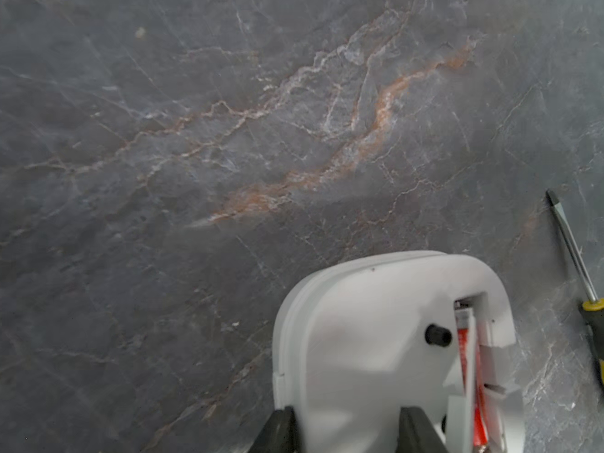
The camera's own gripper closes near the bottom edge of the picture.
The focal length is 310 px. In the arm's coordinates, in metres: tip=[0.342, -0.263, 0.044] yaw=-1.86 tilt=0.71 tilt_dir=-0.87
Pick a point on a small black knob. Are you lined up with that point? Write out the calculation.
Small black knob: pixel (438, 335)
Going straight down, the gripper lands at: (342, 429)
Gap right in the picture ~ 0.032 m
Gap up in the picture ~ 0.026 m
Picture right, in the arm's axes = (cos(yaw), sin(yaw)) = (cos(-1.86), sin(-1.86)) = (-0.285, -0.958)
Picture up, in the arm's axes = (-sin(yaw), cos(yaw)) = (0.958, -0.285)
Move = gap right * picture right + gap up * picture up = 0.032 * (-0.285, -0.958) + 0.026 * (0.958, -0.285) = (0.016, -0.038) m
Goal = tip + move = (0.342, -0.263) + (0.016, -0.038) = (0.358, -0.301) m
Length of the move = sqrt(0.016**2 + (-0.038)**2) = 0.041 m
Lined up (within 0.02 m)? 0.041 >= 0.02, so no
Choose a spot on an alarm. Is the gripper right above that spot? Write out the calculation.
Alarm: pixel (365, 341)
Going straight down, the gripper lands at: (342, 429)
Gap right in the picture ~ 0.006 m
Gap up in the picture ~ 0.026 m
Picture right, in the arm's axes = (cos(yaw), sin(yaw)) = (cos(-1.86), sin(-1.86)) = (-0.285, -0.958)
Picture up, in the arm's axes = (-sin(yaw), cos(yaw)) = (0.958, -0.285)
Move = gap right * picture right + gap up * picture up = 0.006 * (-0.285, -0.958) + 0.026 * (0.958, -0.285) = (0.023, -0.013) m
Goal = tip + move = (0.342, -0.263) + (0.023, -0.013) = (0.365, -0.276) m
Length of the move = sqrt(0.023**2 + (-0.013)**2) = 0.026 m
Lined up (within 0.02 m)? 0.026 >= 0.02, so no
